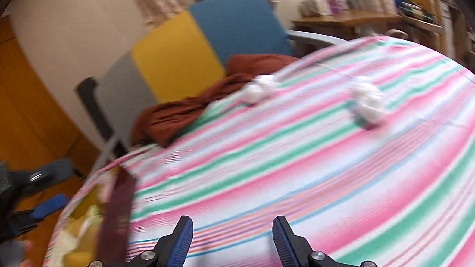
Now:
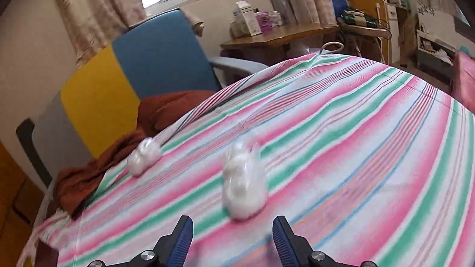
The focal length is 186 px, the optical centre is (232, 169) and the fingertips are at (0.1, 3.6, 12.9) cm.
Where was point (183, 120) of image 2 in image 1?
[290, 68]
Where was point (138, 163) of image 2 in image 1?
[256, 92]
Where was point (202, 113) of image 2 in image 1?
[305, 65]
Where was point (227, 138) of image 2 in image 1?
[337, 82]
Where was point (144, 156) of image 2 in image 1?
[263, 87]
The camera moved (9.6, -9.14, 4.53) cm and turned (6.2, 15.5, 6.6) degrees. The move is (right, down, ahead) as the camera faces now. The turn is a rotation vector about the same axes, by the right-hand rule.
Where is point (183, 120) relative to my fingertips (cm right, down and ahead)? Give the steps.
Match in image 1: (290, 68)
Lens distortion: too large to triangulate
Depth by eye ~ 32.7 cm
Right of the camera ~ -8.9 cm
Down from the camera ~ -9.1 cm
Offset = (right, down, depth) - fingertips = (-8.9, -9.1, 32.7) - (0.1, 3.6, 12.9) = (-9.0, -12.7, 19.8) cm
Between the fingers? no
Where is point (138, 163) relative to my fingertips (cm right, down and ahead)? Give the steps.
Match in image 1: (256, 92)
Lens distortion: too large to triangulate
Depth by eye ~ 27.4 cm
Right of the camera ~ -15.3 cm
Down from the camera ~ -1.0 cm
Offset = (right, down, depth) - fingertips = (-15.3, -1.0, 27.4) - (0.1, 3.6, 12.9) = (-15.4, -4.6, 14.5) cm
Between the fingers? no
